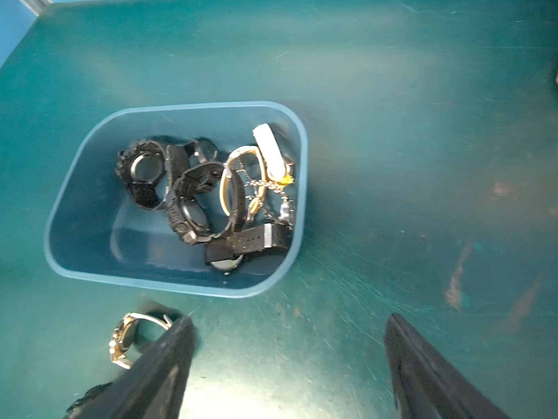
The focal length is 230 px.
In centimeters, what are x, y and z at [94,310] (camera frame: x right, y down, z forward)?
(-20.2, 10.3, 26.2)

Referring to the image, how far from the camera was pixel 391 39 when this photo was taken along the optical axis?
306 millimetres

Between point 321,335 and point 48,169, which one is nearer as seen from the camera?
point 321,335

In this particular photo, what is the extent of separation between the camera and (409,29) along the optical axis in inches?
12.02

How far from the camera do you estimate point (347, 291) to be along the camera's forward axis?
221 millimetres

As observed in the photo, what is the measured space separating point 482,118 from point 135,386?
1.136ft

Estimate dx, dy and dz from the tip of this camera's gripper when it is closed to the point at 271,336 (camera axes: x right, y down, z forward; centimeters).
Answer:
(-0.9, 6.2, 12.5)

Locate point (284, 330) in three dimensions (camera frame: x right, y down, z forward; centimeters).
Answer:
(0.5, 10.4, 22.0)

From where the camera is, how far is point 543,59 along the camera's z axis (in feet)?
0.843

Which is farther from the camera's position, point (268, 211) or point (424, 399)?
point (268, 211)

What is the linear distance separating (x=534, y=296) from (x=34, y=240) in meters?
0.542

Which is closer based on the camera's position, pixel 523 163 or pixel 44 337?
pixel 523 163

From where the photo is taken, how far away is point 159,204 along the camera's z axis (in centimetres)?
25.6

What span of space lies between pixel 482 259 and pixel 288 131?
0.685ft

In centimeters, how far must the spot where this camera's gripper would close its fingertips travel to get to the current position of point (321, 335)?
13.5

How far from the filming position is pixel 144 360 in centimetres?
7.3

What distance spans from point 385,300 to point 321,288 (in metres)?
0.058

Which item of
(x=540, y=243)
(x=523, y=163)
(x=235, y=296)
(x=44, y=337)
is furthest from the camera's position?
(x=44, y=337)

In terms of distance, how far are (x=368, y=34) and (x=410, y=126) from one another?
0.150 m

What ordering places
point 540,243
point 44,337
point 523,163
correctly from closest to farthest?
1. point 540,243
2. point 523,163
3. point 44,337

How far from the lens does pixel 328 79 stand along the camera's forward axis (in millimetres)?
303

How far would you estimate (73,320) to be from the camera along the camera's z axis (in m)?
0.262

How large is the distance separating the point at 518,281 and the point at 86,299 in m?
0.426

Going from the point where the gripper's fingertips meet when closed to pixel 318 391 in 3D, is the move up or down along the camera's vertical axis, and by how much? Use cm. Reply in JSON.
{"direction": "down", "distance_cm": 9.4}

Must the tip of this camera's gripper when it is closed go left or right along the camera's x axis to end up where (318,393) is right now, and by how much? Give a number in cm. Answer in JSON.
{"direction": "right", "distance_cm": 3.2}

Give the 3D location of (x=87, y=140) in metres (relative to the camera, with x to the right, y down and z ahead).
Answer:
(-0.201, -0.067, 0.246)

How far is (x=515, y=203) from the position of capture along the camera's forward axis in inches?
8.57
